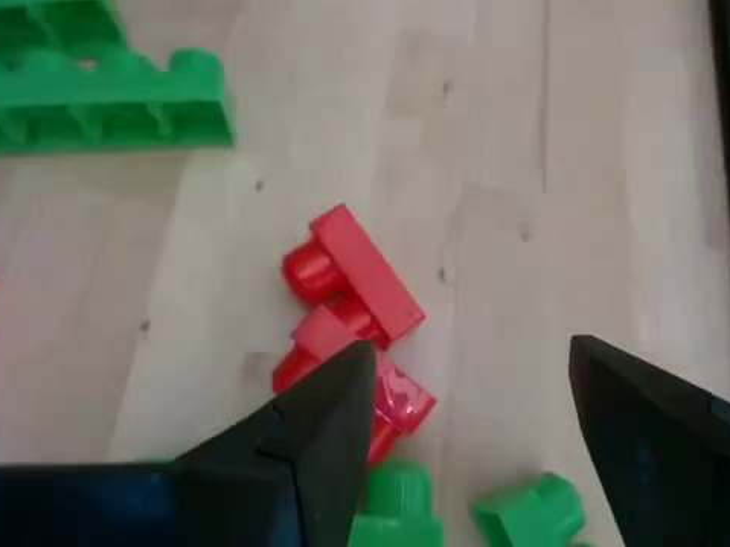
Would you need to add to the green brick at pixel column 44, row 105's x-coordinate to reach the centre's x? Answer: Yes.
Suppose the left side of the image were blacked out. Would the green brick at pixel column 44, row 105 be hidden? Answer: Yes.
